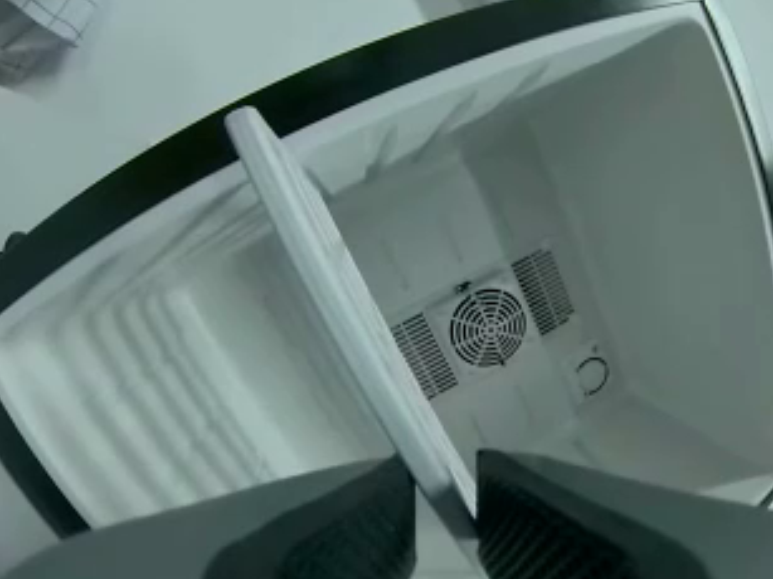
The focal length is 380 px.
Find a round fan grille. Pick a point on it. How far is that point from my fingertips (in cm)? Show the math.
Where the fingertips would meet: pixel (465, 441), depth ≈ 11.0 cm
Round fan grille: pixel (492, 320), depth ≈ 38.7 cm
Ahead = object depth - fingertip depth = 38.7 - 11.0 = 27.7 cm
Right of the fingertips ≈ 4.6 cm
Down from the fingertips ≈ 0.3 cm
Distance = √(ahead² + right² + down²) = √(27.7² + 4.6² + 0.3²) = 28.1 cm
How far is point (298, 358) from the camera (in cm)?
34.5
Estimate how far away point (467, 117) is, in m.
0.219
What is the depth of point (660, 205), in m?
0.271
